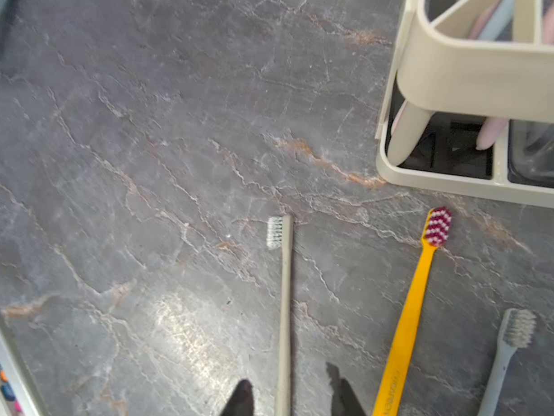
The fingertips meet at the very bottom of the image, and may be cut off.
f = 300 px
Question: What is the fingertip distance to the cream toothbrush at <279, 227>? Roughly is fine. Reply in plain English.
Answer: The cream toothbrush at <279, 227> lies roughly 13 cm from the fingertips.

